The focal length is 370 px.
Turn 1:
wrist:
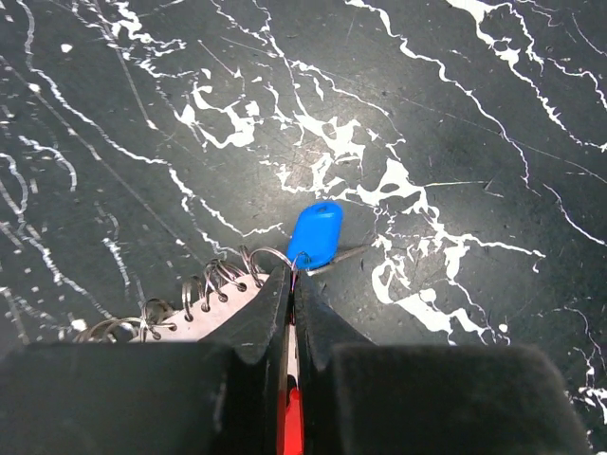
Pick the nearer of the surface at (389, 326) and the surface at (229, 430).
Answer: surface at (229, 430)
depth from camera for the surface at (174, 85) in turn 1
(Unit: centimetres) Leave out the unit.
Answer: 19.3
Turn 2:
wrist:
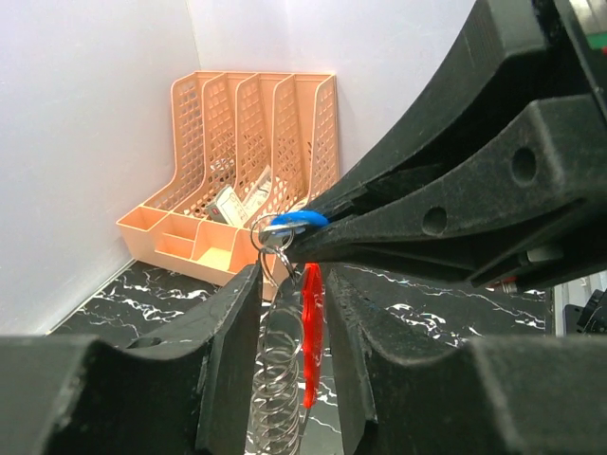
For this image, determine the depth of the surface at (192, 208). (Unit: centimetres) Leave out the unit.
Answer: 78.8
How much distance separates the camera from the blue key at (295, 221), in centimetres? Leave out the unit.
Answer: 14.8
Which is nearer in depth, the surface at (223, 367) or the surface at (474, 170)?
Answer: surface at (223, 367)
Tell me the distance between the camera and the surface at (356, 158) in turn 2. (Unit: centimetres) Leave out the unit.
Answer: 76.0
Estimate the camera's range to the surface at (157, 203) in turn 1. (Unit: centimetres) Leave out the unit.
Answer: 19.3
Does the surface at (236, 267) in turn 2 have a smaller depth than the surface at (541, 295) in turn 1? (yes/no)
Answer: no
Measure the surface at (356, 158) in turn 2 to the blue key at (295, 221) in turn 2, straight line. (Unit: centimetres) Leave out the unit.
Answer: 64.0
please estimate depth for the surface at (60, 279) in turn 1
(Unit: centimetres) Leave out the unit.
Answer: 19.4
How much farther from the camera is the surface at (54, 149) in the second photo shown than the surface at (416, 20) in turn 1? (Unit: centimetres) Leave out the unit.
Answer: 39.9
